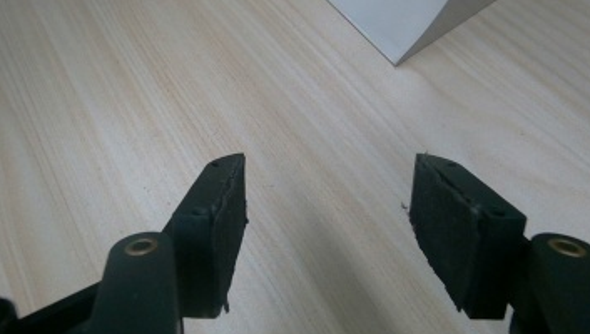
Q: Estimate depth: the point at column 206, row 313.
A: approximately 0.074 meters
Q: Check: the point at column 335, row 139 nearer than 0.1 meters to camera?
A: nope
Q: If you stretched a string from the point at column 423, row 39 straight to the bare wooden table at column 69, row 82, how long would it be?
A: approximately 0.187 meters
